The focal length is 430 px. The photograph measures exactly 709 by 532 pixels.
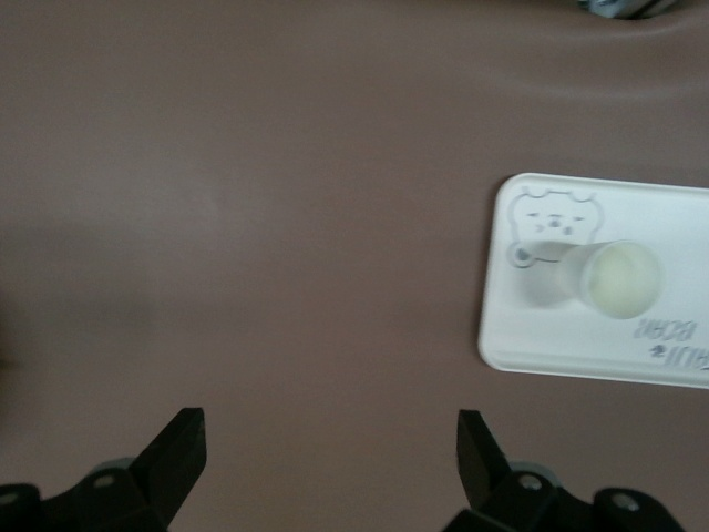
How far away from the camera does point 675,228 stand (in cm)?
47.4

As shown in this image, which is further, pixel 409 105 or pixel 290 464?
pixel 290 464

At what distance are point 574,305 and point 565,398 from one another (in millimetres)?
112

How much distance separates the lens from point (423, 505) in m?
0.518

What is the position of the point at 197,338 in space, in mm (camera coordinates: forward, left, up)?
(500, 187, -79)

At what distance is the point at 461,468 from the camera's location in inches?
5.83

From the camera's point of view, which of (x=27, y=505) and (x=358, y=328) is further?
(x=358, y=328)

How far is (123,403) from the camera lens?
51.2 cm

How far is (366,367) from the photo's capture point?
0.500 metres

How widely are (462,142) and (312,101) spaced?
16.9 cm

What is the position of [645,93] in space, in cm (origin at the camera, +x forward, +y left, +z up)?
(45.9, -31.0, 19.1)

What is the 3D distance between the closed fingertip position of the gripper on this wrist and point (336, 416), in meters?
0.361

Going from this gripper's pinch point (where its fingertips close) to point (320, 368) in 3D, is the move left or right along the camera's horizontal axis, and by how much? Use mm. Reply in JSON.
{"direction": "left", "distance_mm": 33}

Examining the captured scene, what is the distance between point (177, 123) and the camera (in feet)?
1.550

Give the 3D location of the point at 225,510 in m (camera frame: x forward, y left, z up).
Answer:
(0.524, 0.163, -0.295)

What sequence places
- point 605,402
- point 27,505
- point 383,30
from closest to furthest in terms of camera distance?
point 27,505 → point 383,30 → point 605,402

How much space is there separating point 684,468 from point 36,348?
783 millimetres

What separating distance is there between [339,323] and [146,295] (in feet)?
0.741

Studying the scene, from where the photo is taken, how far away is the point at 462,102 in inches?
18.26

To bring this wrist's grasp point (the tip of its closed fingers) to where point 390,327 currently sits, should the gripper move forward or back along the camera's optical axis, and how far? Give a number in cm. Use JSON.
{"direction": "forward", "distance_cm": 33.0}

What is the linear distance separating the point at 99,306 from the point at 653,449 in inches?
26.53

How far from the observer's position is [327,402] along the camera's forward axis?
0.506 meters

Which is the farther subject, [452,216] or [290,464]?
[290,464]

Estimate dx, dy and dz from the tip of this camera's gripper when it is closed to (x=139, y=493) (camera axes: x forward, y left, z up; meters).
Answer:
(-0.063, 0.042, 0.009)

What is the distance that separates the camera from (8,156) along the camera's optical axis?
48.0 cm

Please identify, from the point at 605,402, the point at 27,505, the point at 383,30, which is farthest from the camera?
the point at 605,402

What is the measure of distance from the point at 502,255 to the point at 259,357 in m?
0.301
